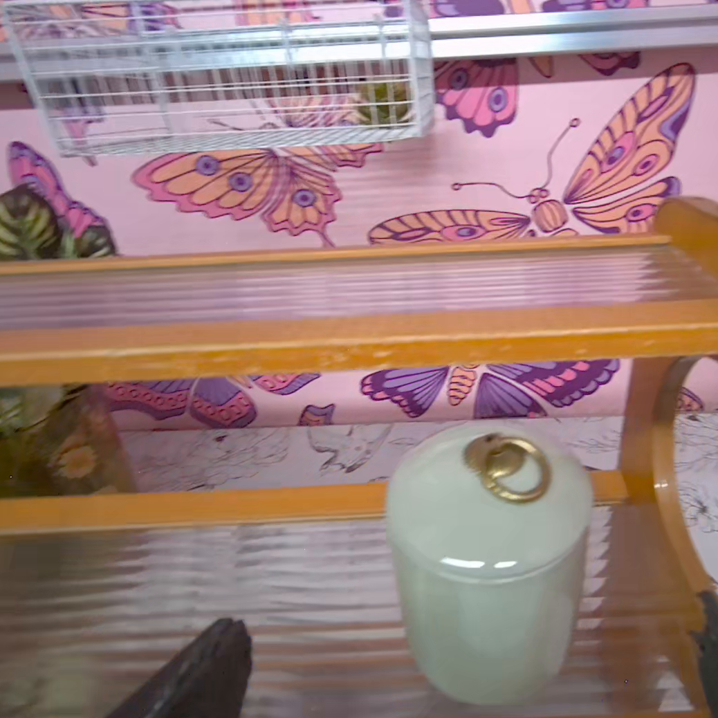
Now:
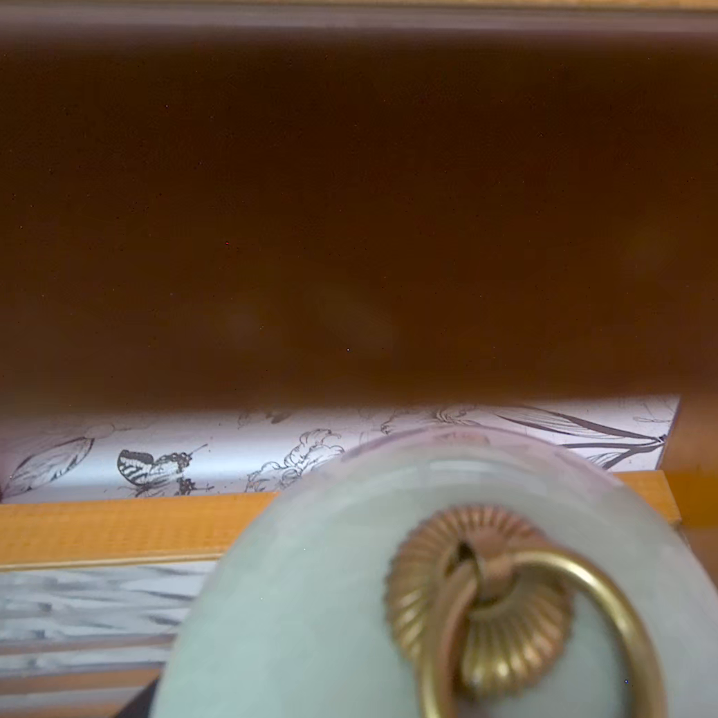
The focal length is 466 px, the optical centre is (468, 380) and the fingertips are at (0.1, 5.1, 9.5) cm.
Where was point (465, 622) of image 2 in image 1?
[489, 458]
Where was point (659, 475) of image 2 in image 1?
[617, 473]
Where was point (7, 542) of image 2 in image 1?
[216, 509]
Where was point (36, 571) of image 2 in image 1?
[232, 525]
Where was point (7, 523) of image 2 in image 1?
[209, 500]
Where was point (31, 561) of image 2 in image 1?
[228, 519]
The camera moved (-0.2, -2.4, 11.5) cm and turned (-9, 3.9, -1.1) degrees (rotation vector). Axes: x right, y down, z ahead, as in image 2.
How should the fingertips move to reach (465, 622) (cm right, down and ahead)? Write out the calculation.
Match in image 1: (489, 458)
Lens distortion: small
With the camera's turn undone = (489, 458) rotated by (9, -3.9, 1.1) degrees = (456, 384)
Parallax in y = 384 - 622 = -238 px
Pixels from centre = 384 - 380 = 4 px
Depth = (focal length · move down - pixels from centre · move ahead) / parallax = (466 · (-2.4) - 4 · 11.5) / (-238) = (-1118.4 - 46) / (-238) = -1164.4 / (-238) = 4.9 cm
Right of the camera ≈ 0.0 cm
Down from the camera ≈ 2.4 cm
From the fingertips = (right, down, depth) - fingertips = (0.0, 2.4, 4.9) - (0.1, 5.1, 9.5) = (-0.1, -2.7, -4.6) cm
Would the fingertips close on that exact spot? no
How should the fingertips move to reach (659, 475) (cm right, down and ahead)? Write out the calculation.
Match in image 1: (617, 473)
Lens distortion: small
With the camera's turn undone = (617, 473) rotated by (9, -3.9, 1.1) degrees = (579, 400)
Parallax in x = 579 - 659 = -80 px
Pixels from centre = 579 - 468 = 111 px
Depth = (focal length · move right - pixels from centre · move ahead) / parallax = (466 · (-0.2) - 111 · 11.5) / (-80) = (-93.2 - 1276.5) / (-80) = -1369.7 / (-80) = 17.1 cm
Right of the camera ≈ 7.0 cm
Down from the camera ≈ 3.3 cm
From the fingertips = (right, down, depth) - fingertips = (7.0, 3.3, 17.1) - (0.1, 5.1, 9.5) = (6.9, -1.8, 7.6) cm
Would the fingertips close on that exact spot? no
